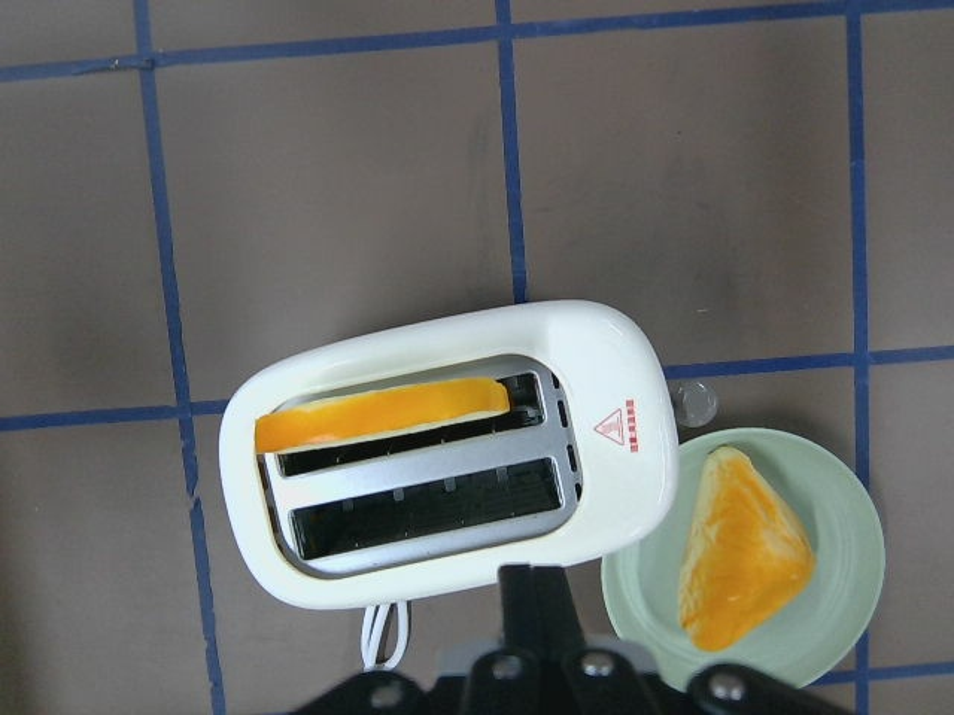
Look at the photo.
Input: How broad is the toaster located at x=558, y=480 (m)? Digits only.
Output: 0.129
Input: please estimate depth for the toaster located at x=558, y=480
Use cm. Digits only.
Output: 33.2
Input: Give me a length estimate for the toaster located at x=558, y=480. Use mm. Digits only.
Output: 218
